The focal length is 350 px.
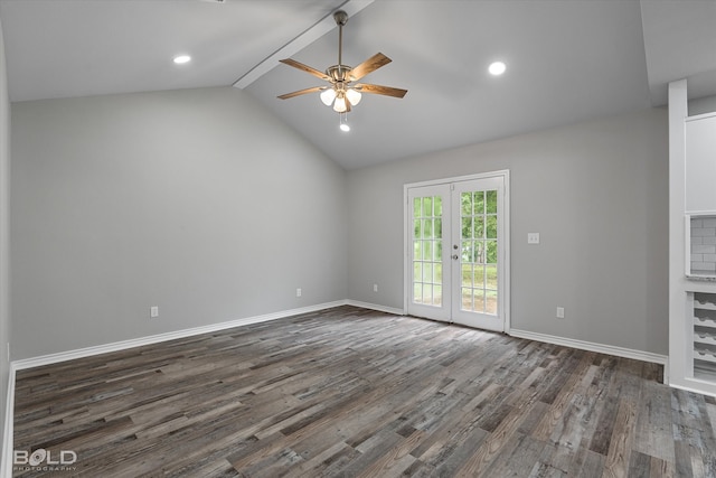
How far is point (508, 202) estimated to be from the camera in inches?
173

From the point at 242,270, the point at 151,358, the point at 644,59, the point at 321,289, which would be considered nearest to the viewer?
the point at 644,59

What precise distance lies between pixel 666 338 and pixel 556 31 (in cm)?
304

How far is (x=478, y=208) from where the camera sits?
471cm

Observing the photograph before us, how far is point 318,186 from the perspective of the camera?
19.3 ft

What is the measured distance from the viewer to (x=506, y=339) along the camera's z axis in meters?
4.18

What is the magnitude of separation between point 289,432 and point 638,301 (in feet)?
11.7

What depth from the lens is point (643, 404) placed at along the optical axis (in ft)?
8.41

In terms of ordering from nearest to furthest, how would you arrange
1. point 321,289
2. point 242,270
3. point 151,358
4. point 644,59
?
point 644,59 → point 151,358 → point 242,270 → point 321,289

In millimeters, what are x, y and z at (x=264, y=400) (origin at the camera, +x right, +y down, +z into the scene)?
(-719, 1240, 2672)

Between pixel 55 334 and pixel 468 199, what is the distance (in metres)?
4.99

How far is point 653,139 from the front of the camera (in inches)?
135

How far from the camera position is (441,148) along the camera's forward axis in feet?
16.3

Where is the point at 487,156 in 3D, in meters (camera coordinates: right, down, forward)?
(1.71, -1.10, 4.59)

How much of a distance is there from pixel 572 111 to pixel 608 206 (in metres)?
1.09

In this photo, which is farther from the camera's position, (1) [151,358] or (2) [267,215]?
(2) [267,215]

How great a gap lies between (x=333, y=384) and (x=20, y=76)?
11.9ft

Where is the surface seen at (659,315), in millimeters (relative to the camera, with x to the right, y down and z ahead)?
(2960, 747, 3406)

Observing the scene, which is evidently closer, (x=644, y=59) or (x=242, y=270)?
(x=644, y=59)

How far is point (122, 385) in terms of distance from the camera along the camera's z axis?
294 cm

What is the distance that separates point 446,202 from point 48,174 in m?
4.63

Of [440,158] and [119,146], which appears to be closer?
[119,146]

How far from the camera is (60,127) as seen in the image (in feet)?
11.5
